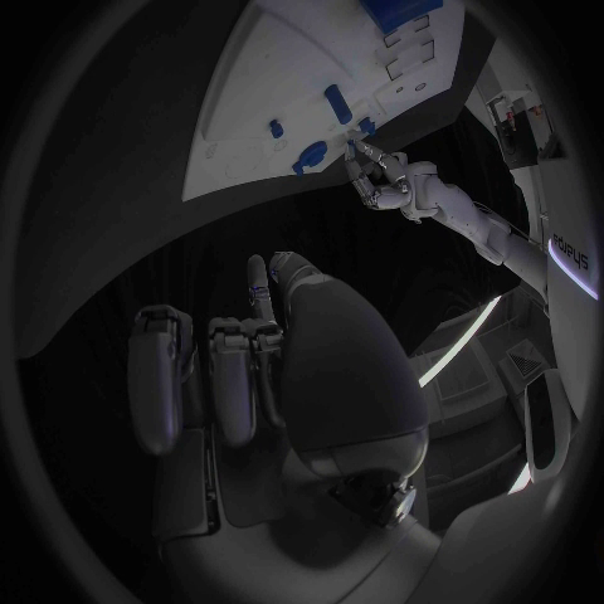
* **camera depth of the spot at (432, 273):** 972 mm
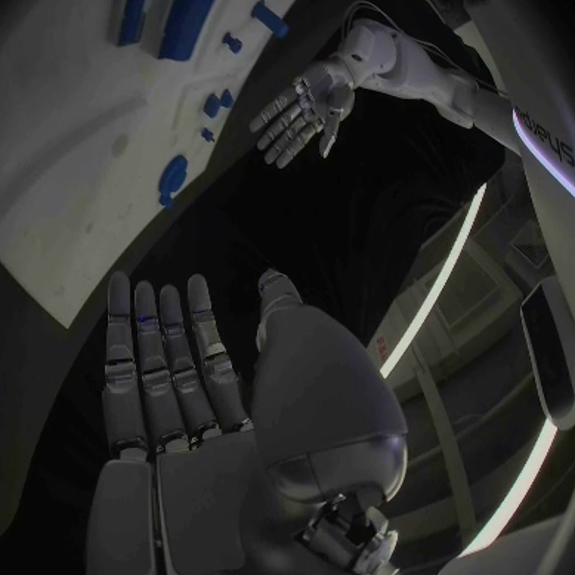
* **camera depth of the spot at (359, 232):** 1052 mm
